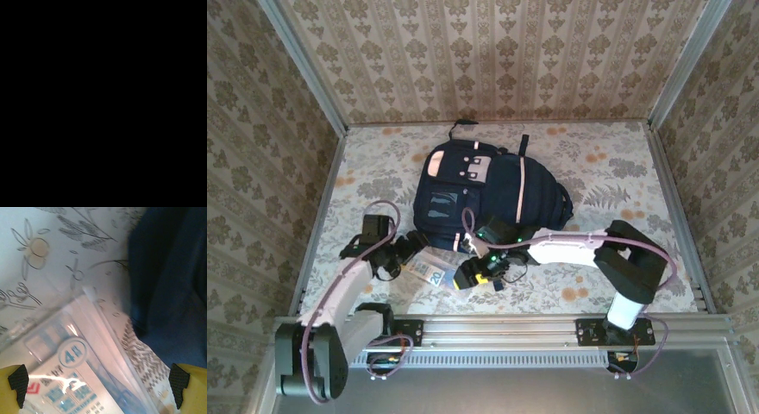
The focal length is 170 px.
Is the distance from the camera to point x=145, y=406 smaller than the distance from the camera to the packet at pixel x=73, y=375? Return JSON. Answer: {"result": false}
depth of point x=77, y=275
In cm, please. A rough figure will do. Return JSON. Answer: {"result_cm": 11}
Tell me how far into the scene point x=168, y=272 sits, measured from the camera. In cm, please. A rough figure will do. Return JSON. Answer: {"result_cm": 10}
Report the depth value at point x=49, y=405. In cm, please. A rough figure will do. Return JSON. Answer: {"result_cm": 13}
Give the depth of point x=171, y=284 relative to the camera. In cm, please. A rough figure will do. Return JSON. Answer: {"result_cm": 10}
